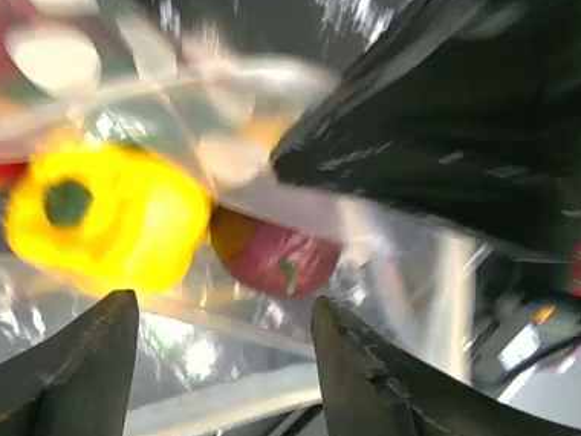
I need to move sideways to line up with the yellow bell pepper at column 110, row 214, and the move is 46 mm left.
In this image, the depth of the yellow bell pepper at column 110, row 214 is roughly 232 mm.
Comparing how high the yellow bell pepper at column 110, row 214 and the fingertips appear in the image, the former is higher.
